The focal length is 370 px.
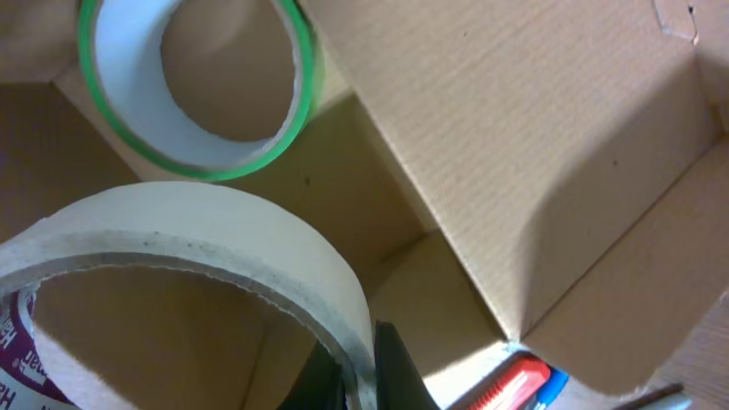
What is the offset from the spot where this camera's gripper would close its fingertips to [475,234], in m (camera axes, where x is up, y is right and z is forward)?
(0.025, 0.037, 0.025)

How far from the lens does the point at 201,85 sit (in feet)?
0.64

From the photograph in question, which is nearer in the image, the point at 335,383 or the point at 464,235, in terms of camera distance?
the point at 335,383

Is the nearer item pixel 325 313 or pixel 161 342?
pixel 325 313

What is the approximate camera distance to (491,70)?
0.11 meters

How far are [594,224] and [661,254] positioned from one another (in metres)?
0.02

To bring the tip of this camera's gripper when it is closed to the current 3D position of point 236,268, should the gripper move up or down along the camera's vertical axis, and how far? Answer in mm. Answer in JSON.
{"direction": "up", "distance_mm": 24}

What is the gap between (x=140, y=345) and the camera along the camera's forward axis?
143 millimetres

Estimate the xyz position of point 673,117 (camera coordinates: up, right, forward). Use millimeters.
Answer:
(33, 120, 141)

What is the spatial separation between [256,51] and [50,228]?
0.15 m

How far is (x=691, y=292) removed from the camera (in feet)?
0.37

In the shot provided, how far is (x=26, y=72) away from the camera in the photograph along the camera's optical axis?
0.629 feet

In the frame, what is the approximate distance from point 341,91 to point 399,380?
0.16 metres

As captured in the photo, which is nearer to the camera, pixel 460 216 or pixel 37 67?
pixel 460 216

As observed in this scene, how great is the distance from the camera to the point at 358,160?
0.21 metres

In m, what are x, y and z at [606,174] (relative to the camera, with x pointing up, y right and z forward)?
(0.011, 0.090, 0.134)

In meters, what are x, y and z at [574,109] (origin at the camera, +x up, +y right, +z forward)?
(0.032, 0.073, 0.126)

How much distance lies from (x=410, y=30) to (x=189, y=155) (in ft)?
0.36

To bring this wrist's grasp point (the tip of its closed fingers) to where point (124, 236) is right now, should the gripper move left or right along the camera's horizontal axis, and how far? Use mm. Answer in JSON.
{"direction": "left", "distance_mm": 38}

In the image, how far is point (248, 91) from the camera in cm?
19.6

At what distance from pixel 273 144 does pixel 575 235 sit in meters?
0.12

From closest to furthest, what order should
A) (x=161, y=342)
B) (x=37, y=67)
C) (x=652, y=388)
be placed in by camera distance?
(x=161, y=342), (x=37, y=67), (x=652, y=388)

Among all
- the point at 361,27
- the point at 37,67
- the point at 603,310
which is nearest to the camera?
the point at 361,27

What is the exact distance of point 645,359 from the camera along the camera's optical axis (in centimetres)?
10.5

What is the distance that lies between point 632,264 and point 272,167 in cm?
17.3

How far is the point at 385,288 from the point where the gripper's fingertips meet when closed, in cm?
11.0

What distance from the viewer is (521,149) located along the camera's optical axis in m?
0.12
